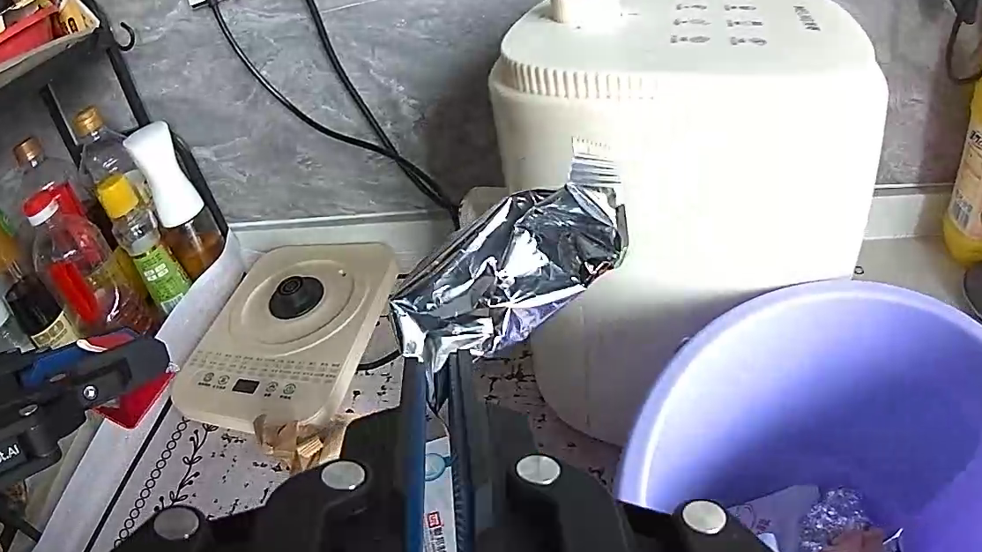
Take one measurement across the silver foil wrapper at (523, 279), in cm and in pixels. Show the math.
Actual size ~ 3.2 cm
Edges: (477, 220), (551, 315)
Size in the image = sqrt((551 - 477)**2 + (315 - 220)**2) = 120 px
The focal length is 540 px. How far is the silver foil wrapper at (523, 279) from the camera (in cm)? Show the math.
Depth = focal length * actual size / size in the image = 540 * 3.2 / 120 = 14.4 cm
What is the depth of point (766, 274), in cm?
20.2
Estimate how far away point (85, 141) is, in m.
0.484
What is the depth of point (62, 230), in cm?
42.1
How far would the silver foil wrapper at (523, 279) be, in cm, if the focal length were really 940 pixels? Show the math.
Depth = focal length * actual size / size in the image = 940 * 3.2 / 120 = 25.1 cm
